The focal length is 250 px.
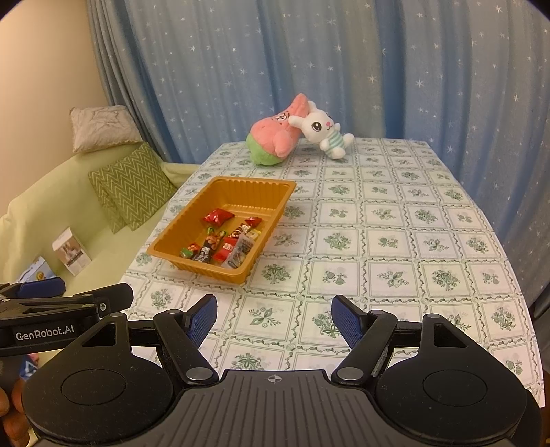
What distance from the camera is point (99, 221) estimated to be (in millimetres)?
1212

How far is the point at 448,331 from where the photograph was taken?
6.9 cm

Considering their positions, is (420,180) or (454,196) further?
(420,180)

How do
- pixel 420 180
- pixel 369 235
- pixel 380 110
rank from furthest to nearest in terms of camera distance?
pixel 380 110
pixel 420 180
pixel 369 235

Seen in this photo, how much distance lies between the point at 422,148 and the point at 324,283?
658 millimetres

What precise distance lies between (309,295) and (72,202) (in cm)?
132.5

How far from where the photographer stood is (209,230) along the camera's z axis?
0.537m

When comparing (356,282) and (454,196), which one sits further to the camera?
(454,196)

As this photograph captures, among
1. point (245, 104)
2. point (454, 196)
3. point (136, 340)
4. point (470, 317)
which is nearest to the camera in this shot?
point (136, 340)

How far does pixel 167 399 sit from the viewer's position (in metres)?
0.045

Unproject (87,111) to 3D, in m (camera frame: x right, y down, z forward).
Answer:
(-1.156, -0.781, 1.127)

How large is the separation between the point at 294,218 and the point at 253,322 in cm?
25.7

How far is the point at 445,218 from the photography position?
0.478m

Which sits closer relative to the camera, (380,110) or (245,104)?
(380,110)

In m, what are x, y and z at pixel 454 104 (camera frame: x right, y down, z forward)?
(0.673, -0.500, 0.683)

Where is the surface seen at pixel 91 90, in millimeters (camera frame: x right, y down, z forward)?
(-1232, -995, 1182)

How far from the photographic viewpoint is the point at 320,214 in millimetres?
553

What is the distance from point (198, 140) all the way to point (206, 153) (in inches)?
3.63

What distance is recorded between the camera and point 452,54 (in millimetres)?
555

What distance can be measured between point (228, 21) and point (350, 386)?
1216 millimetres

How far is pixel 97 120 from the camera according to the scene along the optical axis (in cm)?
112.7

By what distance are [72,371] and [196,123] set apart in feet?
4.777

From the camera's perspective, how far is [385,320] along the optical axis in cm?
8.3
